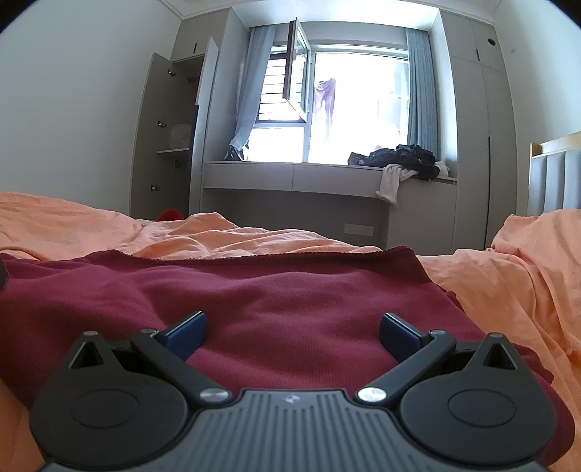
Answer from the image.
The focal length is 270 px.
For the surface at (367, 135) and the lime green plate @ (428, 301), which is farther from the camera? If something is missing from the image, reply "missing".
missing
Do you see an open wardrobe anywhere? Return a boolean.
true
